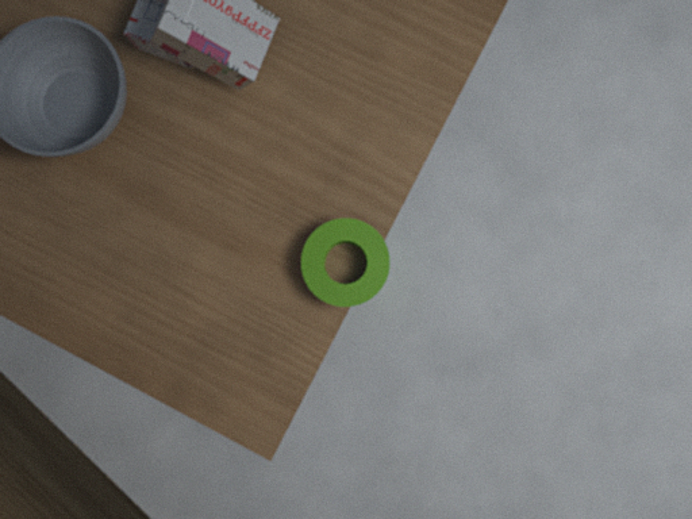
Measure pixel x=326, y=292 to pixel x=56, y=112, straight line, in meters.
0.25
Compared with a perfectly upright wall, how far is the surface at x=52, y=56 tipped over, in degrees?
40
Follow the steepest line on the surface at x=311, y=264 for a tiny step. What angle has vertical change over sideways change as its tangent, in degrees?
0
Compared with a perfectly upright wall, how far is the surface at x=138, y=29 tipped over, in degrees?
89
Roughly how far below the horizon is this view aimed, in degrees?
86
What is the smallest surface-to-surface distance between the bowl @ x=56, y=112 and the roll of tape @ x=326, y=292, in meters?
0.16
